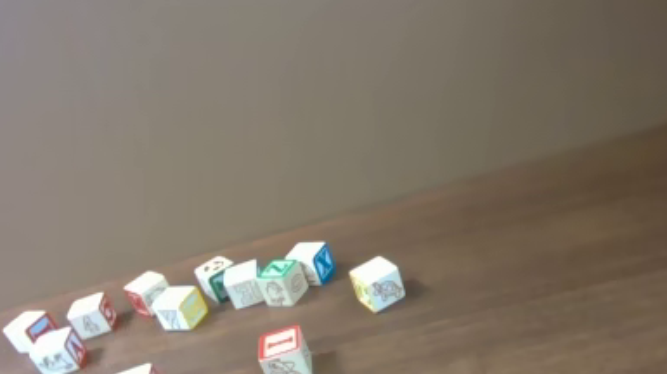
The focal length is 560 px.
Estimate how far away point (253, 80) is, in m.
0.557
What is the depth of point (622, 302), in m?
0.389
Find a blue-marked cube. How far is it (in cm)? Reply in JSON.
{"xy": [309, 253], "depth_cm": 50.7}
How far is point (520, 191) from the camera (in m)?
0.574
